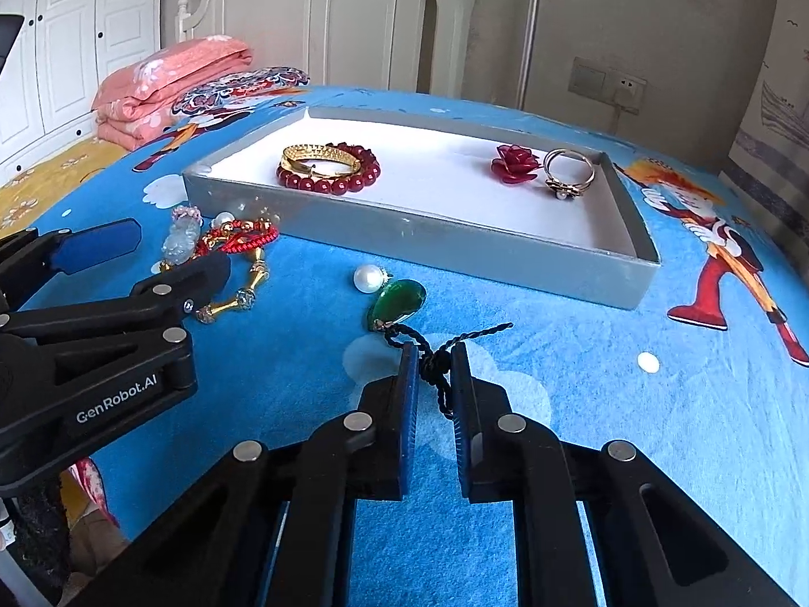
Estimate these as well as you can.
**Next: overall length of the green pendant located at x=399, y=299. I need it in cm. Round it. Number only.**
3

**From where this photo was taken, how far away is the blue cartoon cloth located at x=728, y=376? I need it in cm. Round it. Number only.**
14

